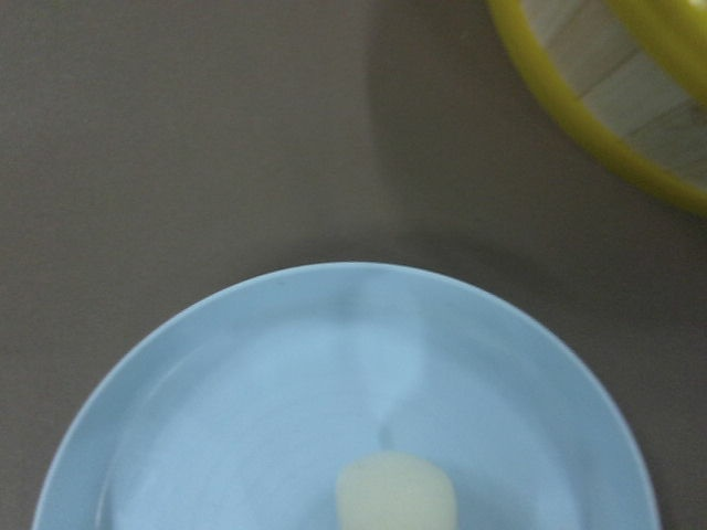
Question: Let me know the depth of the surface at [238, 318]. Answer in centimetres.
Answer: 15.8 cm from the camera.

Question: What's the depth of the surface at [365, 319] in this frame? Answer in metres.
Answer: Roughly 0.165 m from the viewpoint.

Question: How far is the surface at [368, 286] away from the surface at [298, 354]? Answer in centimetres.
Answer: I get 3.4 cm.

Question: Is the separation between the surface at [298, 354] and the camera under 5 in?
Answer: no

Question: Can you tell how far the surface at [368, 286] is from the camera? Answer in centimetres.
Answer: I'd say 15.4 cm.

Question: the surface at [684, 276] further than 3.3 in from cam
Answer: yes

